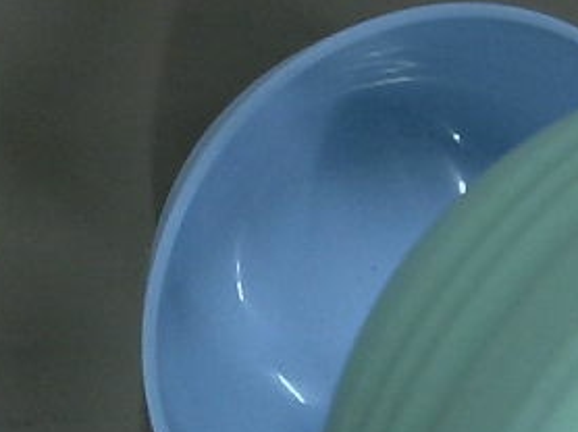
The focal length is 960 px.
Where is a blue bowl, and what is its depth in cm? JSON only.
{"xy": [312, 185], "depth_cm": 27.9}
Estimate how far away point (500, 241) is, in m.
0.115
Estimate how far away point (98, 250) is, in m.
0.277
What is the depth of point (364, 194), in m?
0.285
